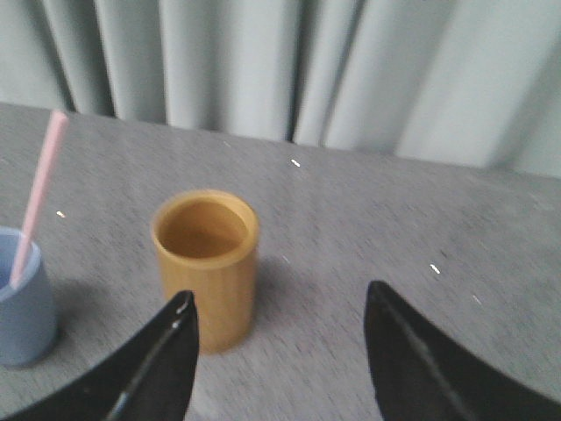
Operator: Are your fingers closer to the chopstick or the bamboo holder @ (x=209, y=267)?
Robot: the bamboo holder
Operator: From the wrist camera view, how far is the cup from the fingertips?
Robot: about 27.4 cm
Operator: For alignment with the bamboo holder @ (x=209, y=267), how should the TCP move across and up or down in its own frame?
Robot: 5.2 cm left, then 7.7 cm down
